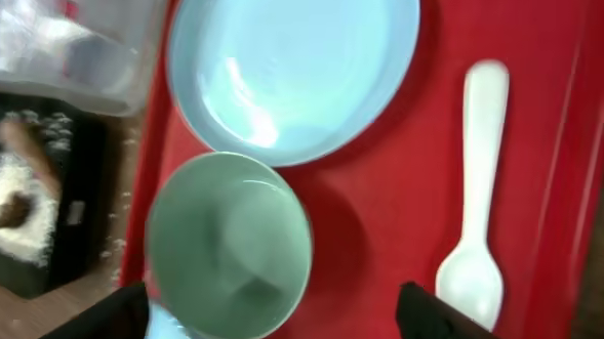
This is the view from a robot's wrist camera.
To reach the white spoon seen at (476, 197), the hand has to go right.
Along the tool axis, the red tray seen at (358, 197) sits beyond the tool tip by 4.8 in.
To grasp the mint bowl seen at (227, 248), the jaws have to slide left.
The lateral correction needed for the red tray seen at (358, 197) is to the right.
Projected onto the approach axis, the distance from the fingertips to the white spoon seen at (476, 197) comes to 3.6 in.
